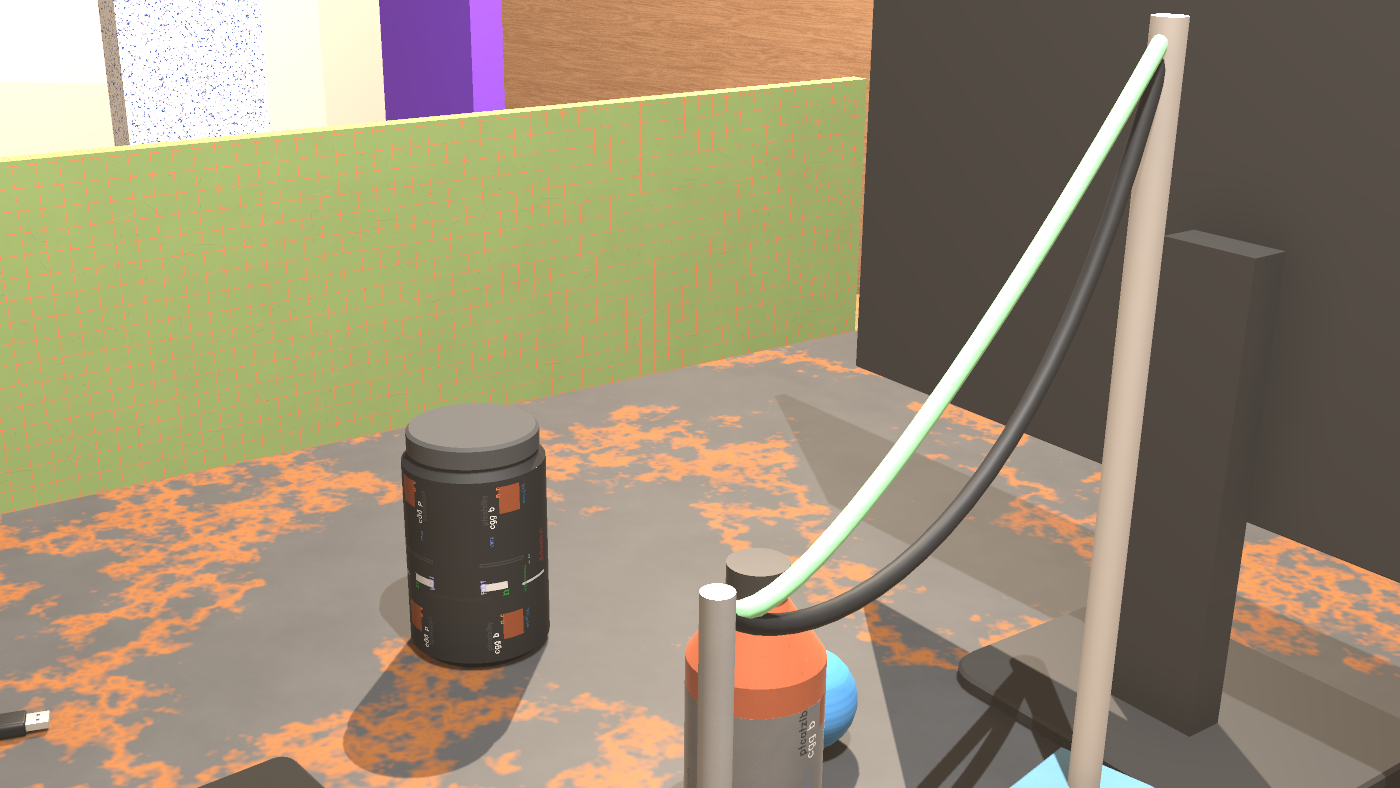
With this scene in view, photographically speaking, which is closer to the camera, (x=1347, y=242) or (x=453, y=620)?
(x=1347, y=242)

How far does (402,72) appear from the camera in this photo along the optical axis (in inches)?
101.46

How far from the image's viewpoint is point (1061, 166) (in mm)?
866

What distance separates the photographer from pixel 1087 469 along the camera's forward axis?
4.009 feet

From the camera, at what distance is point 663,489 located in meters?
1.174

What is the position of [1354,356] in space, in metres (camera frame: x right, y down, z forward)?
(0.318, -0.018, 0.740)

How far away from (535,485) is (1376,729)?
0.493 meters

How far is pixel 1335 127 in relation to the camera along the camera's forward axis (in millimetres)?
725

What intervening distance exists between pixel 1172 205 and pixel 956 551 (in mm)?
347

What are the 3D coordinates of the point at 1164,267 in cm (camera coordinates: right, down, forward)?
(24.1, -6.6, 78.9)

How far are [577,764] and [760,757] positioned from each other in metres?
0.157

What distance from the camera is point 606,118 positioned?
142.3cm

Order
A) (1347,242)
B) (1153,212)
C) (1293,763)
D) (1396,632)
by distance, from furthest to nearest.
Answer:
1. (1396,632)
2. (1293,763)
3. (1347,242)
4. (1153,212)

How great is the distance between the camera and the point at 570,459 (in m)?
1.229

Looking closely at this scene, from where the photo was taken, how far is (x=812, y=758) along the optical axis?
0.715 meters

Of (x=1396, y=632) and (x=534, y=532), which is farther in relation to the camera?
(x=1396, y=632)

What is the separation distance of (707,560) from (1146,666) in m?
0.322
